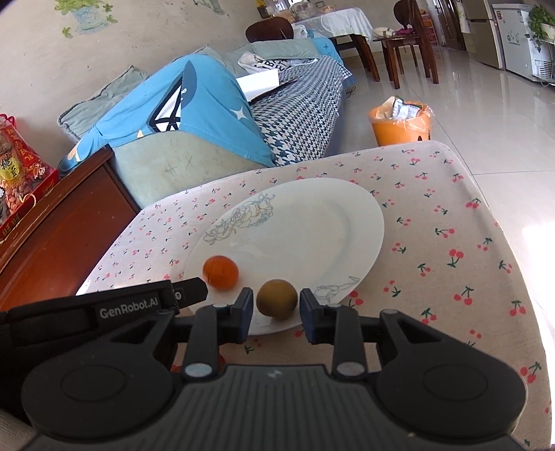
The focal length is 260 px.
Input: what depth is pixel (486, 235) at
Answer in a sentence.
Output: Pixel (486, 235) appears at a camera distance of 16.1 centimeters.
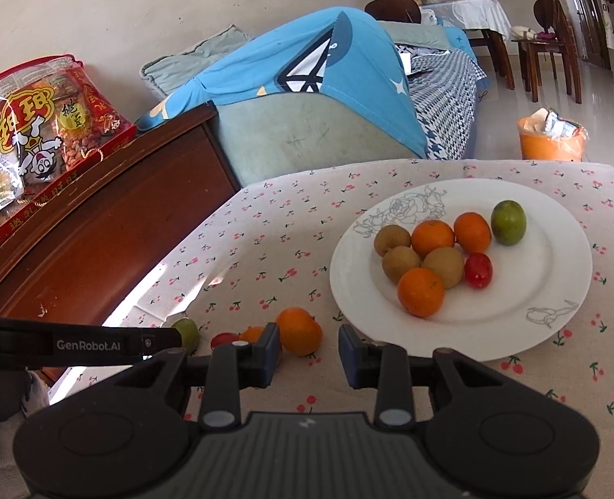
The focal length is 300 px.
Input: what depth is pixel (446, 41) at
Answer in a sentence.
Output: Pixel (446, 41) appears at a camera distance of 129.3 centimeters.
